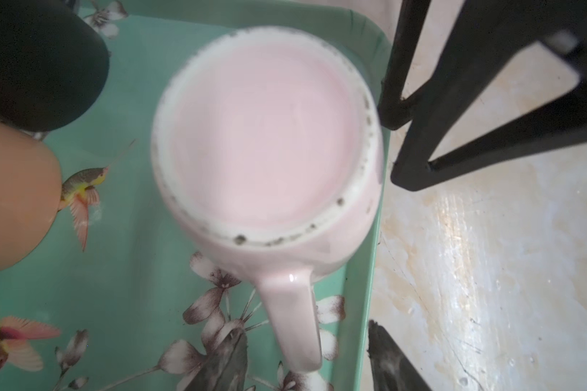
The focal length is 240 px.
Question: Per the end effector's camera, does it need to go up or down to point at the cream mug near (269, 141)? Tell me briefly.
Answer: Up, in the camera frame.

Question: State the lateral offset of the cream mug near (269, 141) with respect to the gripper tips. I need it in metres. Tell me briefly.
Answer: 0.008 metres left, roughly.

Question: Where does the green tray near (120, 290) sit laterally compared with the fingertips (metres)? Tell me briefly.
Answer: Just about 0.116 metres left.

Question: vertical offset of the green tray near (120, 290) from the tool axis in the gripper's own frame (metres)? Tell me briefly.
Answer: Move the gripper 0.024 metres down.

